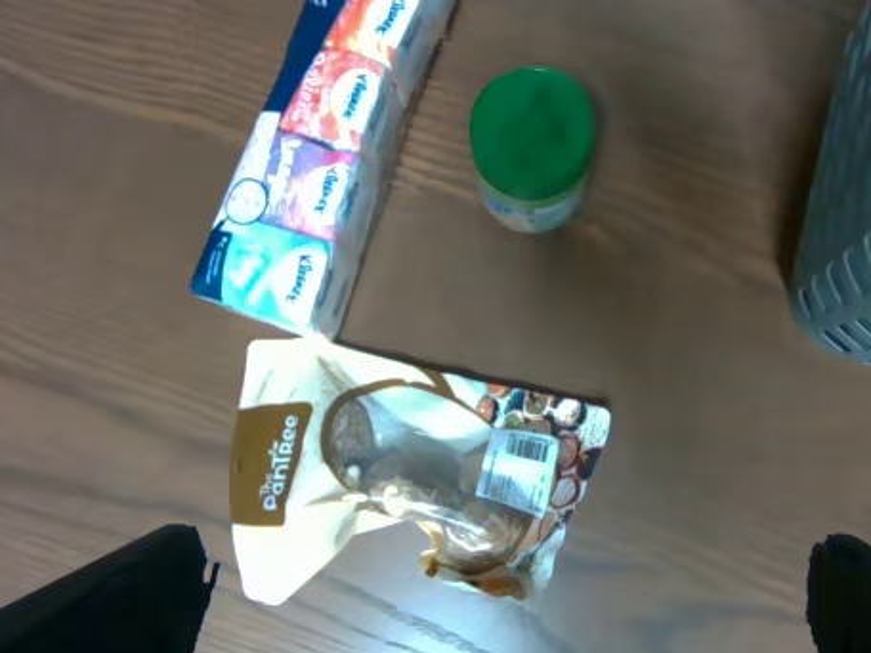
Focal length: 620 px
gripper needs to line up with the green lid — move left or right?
right

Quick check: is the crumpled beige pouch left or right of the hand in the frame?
left

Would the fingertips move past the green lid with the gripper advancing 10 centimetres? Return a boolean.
false

